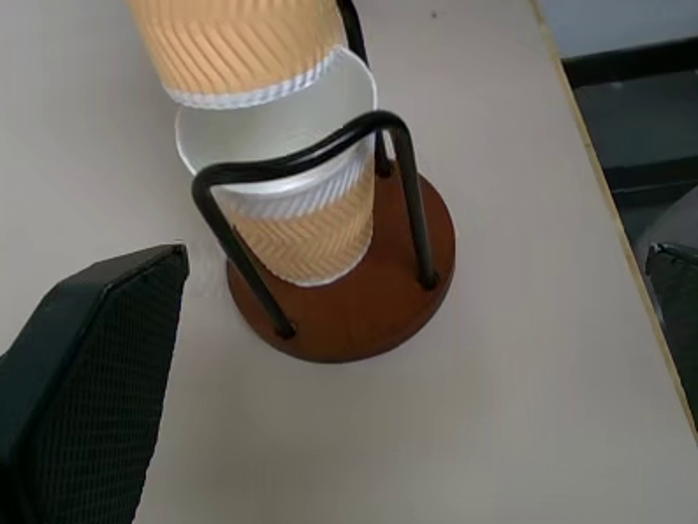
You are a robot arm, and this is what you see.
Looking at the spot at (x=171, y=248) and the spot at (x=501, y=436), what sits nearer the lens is the spot at (x=171, y=248).
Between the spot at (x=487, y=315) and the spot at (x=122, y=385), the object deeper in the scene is the spot at (x=487, y=315).
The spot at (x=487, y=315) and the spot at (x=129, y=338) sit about twenty-three centimetres from each other.
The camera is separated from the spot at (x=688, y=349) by nine centimetres.
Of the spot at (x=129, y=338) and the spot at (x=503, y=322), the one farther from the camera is the spot at (x=503, y=322).
